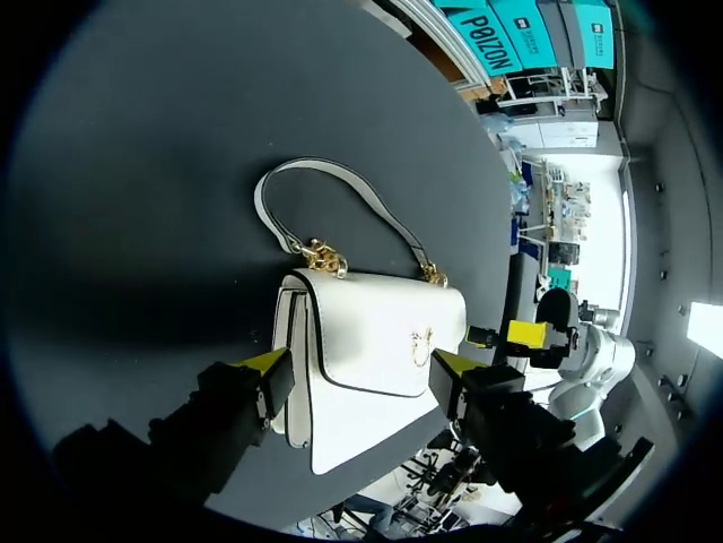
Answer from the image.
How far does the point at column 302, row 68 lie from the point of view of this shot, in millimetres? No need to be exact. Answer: 140 millimeters.
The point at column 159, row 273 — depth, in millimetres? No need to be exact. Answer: 99 millimeters.
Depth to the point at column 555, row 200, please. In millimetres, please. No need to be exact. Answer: 3115 millimeters.
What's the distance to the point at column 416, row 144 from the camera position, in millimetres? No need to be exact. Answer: 249 millimeters.
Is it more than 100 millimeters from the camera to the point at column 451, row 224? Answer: Yes.
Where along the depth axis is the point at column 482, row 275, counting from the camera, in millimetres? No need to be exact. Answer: 438 millimeters.
